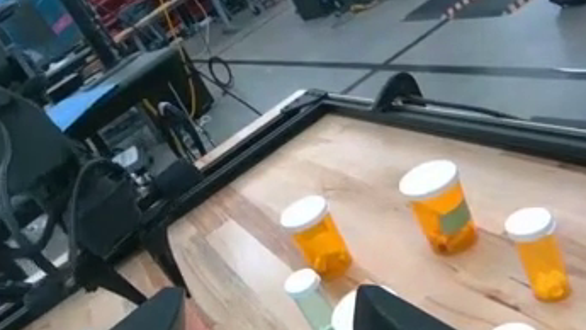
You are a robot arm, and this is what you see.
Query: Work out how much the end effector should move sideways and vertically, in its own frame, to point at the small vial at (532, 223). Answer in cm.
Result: Right: 18.6 cm; down: 6.6 cm
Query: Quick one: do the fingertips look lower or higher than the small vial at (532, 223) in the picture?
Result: Lower
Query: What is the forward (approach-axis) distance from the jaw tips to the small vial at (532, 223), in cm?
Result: 22.4 cm
